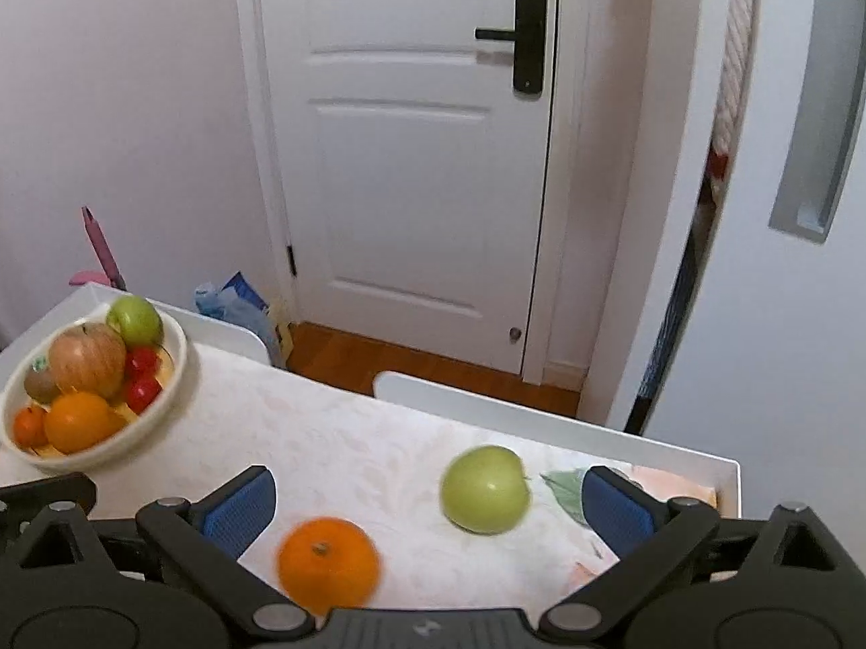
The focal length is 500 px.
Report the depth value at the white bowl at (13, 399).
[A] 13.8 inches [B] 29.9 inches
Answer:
[A]
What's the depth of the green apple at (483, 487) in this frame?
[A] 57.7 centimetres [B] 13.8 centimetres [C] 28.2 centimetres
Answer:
[C]
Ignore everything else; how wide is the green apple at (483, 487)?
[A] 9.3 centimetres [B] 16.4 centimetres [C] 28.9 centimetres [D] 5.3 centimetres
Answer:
[D]
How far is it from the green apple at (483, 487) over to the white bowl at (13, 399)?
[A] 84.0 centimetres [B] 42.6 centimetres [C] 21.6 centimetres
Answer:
[B]
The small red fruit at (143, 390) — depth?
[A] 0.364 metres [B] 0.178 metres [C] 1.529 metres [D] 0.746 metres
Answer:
[A]
